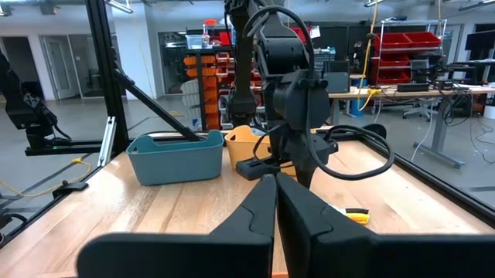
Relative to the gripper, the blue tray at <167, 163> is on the left.
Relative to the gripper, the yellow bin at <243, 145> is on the left.
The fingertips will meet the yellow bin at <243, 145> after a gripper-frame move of 0.023 meters to the left, 0.142 meters down and 0.396 meters forward.
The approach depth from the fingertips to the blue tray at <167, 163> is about 0.370 meters.
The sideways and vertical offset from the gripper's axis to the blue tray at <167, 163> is 0.180 meters to the left and 0.171 meters down.
